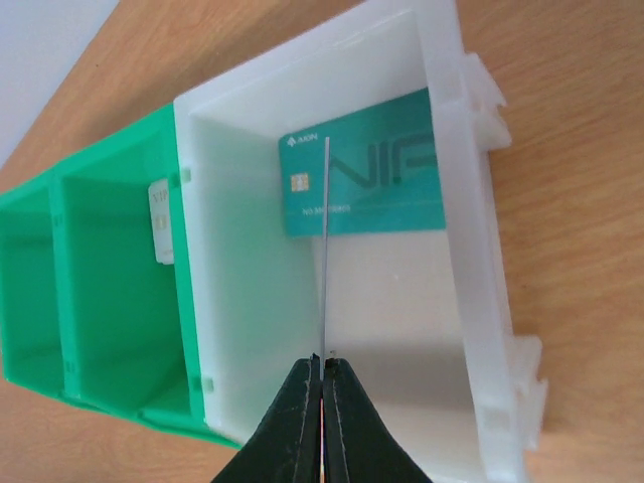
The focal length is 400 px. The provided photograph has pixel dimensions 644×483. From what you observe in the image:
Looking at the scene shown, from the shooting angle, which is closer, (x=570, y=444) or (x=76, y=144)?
(x=570, y=444)

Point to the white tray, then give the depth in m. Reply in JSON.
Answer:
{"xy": [403, 312], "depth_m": 0.196}

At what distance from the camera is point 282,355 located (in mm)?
193

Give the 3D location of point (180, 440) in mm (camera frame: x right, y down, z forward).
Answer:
(-108, 157, 306)

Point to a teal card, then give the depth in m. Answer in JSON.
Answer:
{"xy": [382, 186], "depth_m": 0.176}

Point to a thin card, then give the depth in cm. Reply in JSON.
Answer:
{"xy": [324, 282], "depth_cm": 21.7}

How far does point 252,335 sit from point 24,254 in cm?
24.8

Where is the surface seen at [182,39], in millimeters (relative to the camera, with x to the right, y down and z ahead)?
(-101, -147, 290)

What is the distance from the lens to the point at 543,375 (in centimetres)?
16.5

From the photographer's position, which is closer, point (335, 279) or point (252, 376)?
point (252, 376)

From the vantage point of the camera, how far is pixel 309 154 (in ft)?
0.645

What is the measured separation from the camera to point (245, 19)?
0.254 meters

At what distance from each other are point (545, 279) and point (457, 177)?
87 mm

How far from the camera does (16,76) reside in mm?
390

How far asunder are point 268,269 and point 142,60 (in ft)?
0.779

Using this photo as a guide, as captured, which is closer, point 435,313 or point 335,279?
point 435,313

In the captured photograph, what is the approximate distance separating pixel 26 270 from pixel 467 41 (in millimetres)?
349

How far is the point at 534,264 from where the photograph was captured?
16.6cm

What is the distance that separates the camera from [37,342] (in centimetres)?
31.4

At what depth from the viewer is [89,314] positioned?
0.771 feet
